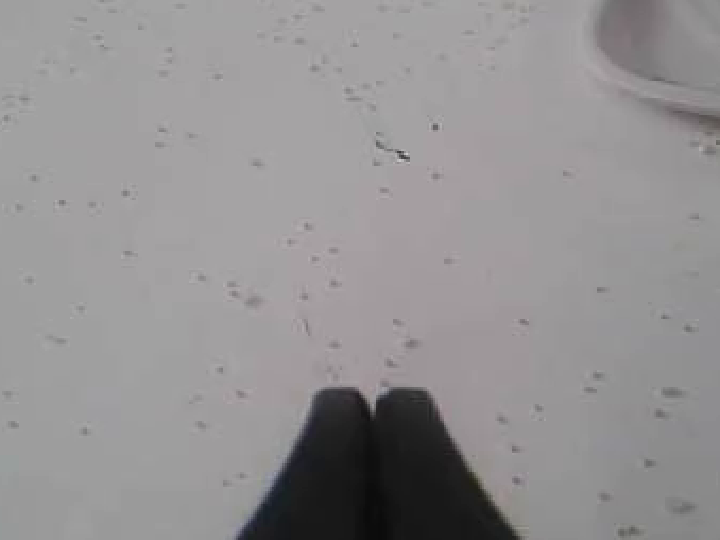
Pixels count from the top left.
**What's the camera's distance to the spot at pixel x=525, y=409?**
Roughly 26.4 centimetres from the viewpoint.

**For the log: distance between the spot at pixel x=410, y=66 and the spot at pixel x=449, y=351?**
They're about 11.4 centimetres apart.

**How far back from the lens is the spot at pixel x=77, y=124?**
About 34.5 centimetres.

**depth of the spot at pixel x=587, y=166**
About 31.3 centimetres.

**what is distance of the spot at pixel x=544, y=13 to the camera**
I'd say 35.8 centimetres.

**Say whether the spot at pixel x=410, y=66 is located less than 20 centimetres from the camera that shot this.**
No.

